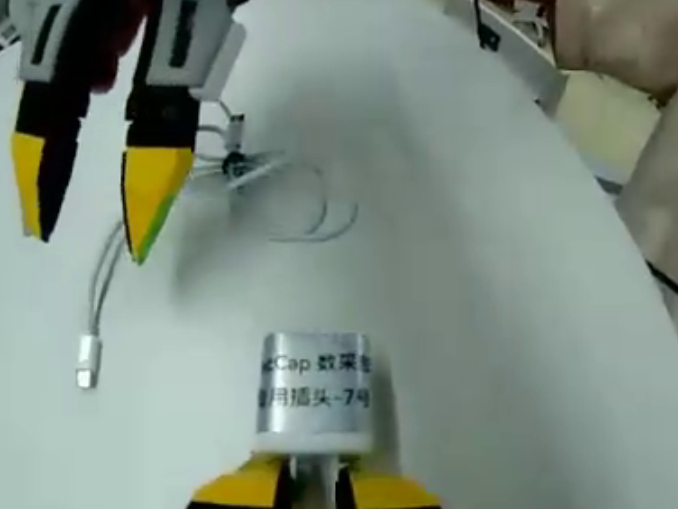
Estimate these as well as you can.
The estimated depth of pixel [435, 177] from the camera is 0.211 m.
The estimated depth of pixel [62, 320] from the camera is 0.150 m.
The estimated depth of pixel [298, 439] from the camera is 0.094 m.
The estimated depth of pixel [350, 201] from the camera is 0.197 m.
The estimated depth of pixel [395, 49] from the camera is 0.314 m.
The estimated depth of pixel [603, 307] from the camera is 0.165 m.
